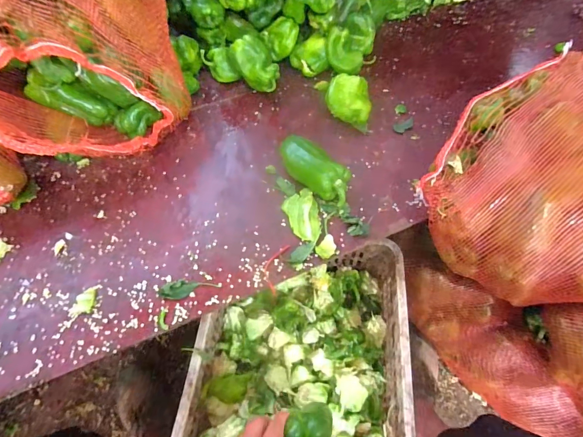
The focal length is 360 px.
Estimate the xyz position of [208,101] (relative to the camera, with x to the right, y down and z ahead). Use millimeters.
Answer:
(-191, -269, 830)

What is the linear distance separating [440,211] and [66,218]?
0.66m

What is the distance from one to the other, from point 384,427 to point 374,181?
1.453 ft

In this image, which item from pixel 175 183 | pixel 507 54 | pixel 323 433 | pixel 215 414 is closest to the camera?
pixel 323 433

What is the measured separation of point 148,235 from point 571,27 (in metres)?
1.20

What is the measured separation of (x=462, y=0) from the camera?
103.5 cm

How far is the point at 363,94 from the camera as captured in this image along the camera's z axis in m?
0.77

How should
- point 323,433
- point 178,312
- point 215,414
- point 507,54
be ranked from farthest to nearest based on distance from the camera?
point 507,54
point 215,414
point 178,312
point 323,433

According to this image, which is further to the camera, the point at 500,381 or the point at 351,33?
the point at 351,33

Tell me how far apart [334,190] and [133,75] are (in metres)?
0.43

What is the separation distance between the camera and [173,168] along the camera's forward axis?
721 mm

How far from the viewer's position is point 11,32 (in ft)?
1.83

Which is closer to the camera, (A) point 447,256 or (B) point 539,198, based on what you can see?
(B) point 539,198

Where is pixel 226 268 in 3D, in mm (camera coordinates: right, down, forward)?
(-106, 83, 594)

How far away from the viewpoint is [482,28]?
3.180ft

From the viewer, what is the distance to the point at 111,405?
0.81 meters

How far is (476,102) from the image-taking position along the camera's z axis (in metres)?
0.64

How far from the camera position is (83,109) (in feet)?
2.29

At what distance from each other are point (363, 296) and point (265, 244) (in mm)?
276

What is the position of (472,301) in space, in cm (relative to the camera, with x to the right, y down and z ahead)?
(36.5, 16.7, 69.8)

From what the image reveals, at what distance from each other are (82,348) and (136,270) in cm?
13.2

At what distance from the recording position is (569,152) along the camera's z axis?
1.760ft

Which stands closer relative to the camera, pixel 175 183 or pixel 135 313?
pixel 135 313
